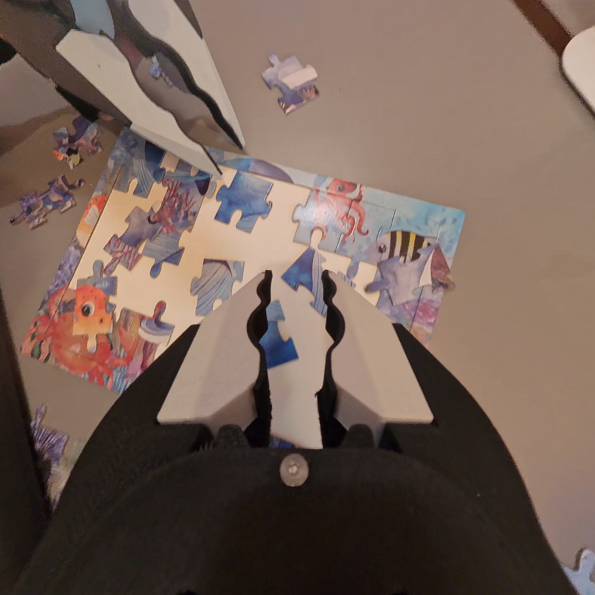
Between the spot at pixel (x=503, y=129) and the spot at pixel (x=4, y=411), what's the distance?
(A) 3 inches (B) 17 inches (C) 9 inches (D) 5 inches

(B) 17 inches

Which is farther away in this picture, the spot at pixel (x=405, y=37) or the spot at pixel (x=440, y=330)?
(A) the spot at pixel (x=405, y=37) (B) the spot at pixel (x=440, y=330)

(A) the spot at pixel (x=405, y=37)

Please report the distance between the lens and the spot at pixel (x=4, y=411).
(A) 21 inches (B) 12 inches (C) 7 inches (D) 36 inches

(C) 7 inches

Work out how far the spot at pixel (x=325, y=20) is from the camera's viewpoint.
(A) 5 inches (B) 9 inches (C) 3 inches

(B) 9 inches

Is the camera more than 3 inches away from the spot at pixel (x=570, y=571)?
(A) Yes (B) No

(A) Yes

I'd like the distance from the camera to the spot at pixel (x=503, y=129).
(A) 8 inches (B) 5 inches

(A) 8 inches

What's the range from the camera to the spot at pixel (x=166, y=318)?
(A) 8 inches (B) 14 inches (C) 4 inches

(A) 8 inches

